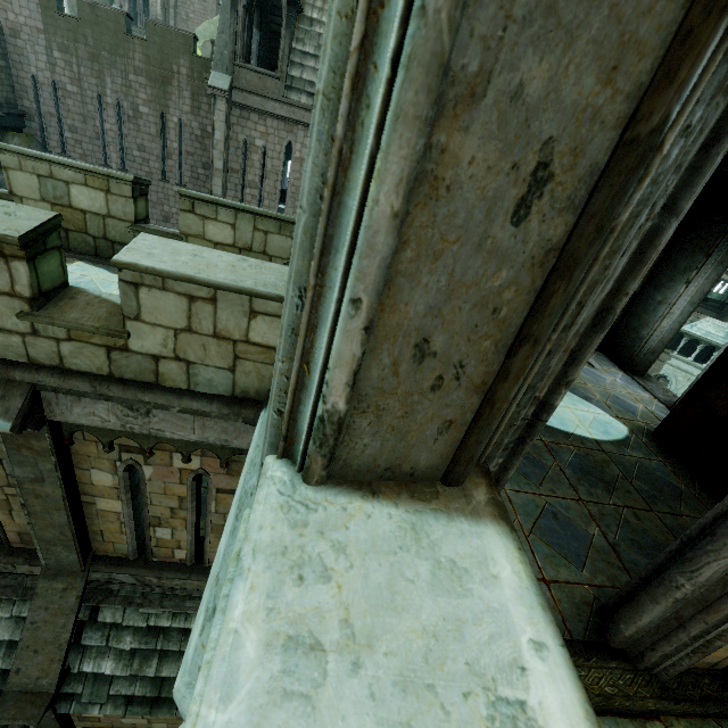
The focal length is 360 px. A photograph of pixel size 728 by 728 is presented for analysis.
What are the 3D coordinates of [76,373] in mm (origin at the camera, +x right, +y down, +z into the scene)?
(-3230, 109, 4094)

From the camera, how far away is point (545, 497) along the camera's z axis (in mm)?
3908

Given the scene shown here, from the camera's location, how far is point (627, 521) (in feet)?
12.8

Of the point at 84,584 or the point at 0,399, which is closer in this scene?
the point at 0,399

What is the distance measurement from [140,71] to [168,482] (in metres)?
23.9

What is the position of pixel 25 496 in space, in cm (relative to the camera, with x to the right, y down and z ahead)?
(-478, 187, 514)

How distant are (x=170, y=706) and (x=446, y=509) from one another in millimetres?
9039

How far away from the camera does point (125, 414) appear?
14.7 ft

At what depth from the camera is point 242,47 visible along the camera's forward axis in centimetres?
1648

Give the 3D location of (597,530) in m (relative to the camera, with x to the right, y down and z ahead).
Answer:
(2.37, 1.69, 3.69)

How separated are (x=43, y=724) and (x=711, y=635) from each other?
9.97 meters

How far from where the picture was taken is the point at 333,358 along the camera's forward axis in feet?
2.48

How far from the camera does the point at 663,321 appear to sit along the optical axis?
7180 mm

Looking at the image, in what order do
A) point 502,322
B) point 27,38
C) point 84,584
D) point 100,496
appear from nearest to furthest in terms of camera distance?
1. point 502,322
2. point 100,496
3. point 84,584
4. point 27,38

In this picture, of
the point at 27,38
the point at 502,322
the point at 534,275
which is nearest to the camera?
the point at 534,275

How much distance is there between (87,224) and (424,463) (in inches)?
315

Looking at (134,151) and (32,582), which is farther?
(134,151)

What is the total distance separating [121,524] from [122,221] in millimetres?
5212

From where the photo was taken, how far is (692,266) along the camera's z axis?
679 centimetres

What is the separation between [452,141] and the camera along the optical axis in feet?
1.86

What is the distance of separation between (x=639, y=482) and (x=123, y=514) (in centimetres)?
745

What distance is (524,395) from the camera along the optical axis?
95cm

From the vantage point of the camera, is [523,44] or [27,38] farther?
[27,38]
